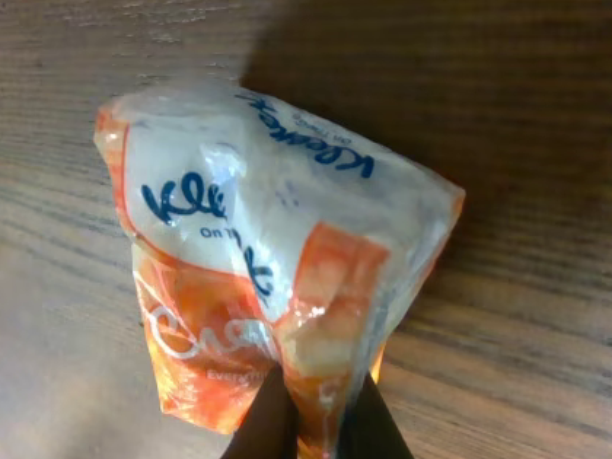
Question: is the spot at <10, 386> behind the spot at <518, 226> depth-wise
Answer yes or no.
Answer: yes

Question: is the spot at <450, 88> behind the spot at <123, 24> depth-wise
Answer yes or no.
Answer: no

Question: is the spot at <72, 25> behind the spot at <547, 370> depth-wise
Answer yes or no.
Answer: yes

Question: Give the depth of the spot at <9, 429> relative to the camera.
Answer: 12.7 inches

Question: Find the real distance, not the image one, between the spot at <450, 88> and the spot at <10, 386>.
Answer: 11.8 inches

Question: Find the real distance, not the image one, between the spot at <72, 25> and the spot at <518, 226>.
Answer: 4.1 inches

